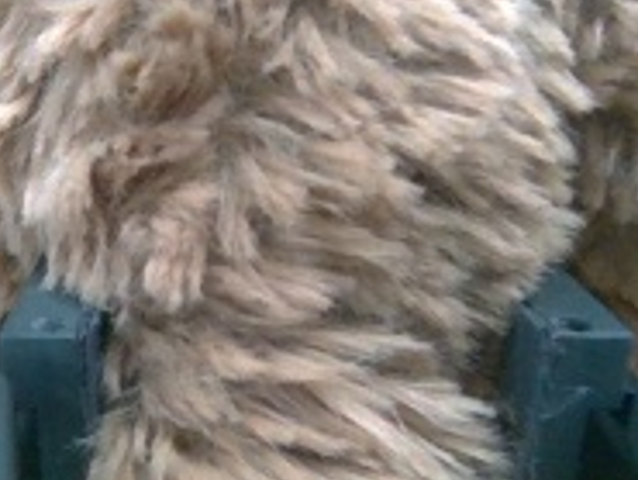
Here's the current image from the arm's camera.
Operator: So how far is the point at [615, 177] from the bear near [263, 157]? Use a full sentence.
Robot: The vector from the point at [615, 177] to the bear near [263, 157] has a length of 41 mm.
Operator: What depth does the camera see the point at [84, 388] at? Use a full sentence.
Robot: Measured from the camera, the point at [84, 388] is 72 mm away.
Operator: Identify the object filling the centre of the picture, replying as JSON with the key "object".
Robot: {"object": "furry plush toy"}
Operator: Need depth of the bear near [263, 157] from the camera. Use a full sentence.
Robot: Looking through the camera, the bear near [263, 157] is about 75 mm away.
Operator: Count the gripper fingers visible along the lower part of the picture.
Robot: Two gripper fingers
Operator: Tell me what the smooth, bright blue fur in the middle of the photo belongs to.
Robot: The fur in the middle is shaggy and light brown rather than smooth and bright blue, and it looks like part of a plush toy.
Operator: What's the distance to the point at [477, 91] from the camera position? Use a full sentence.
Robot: Relative to the camera, the point at [477, 91] sits at a depth of 76 mm.
